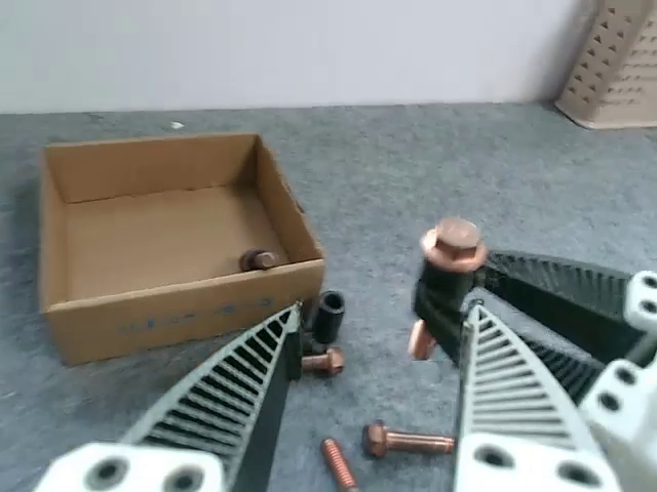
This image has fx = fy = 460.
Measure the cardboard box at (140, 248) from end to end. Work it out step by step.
True size: about 15.5 cm
Endpoints: (41, 255), (313, 236)
Size in pixels = sqrt((313 - 41)^2 + (255 - 236)^2) = 273 px
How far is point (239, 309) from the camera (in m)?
0.278
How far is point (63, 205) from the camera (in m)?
0.340
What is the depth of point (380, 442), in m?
0.244
